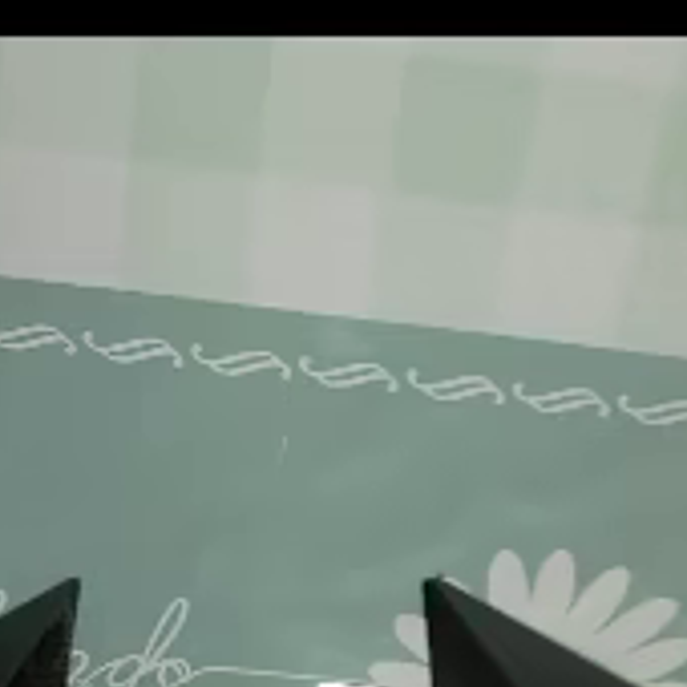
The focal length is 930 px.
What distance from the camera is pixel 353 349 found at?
0.304 meters

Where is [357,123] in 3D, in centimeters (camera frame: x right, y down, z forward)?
(0.4, -6.6, 28.8)

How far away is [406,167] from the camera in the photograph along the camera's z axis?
0.292 metres

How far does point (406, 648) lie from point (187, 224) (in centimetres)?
16.9

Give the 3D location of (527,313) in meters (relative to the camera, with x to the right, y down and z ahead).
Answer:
(0.058, -0.009, 0.307)

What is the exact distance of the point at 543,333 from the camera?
0.309 m

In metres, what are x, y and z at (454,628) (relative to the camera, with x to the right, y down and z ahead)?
(0.021, 0.054, 0.175)

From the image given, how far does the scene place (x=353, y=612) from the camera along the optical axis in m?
0.327

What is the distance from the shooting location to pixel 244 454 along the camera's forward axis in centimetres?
31.0

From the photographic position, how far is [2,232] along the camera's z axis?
0.937ft

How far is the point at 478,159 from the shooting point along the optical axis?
294mm

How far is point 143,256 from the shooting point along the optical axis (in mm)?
292

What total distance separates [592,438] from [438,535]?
2.38 inches

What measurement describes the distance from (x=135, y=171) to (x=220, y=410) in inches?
3.19

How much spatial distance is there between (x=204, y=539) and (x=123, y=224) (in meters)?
0.112

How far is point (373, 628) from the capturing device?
0.329m

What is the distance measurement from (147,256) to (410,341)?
8.9 centimetres

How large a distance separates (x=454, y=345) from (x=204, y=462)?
92 millimetres
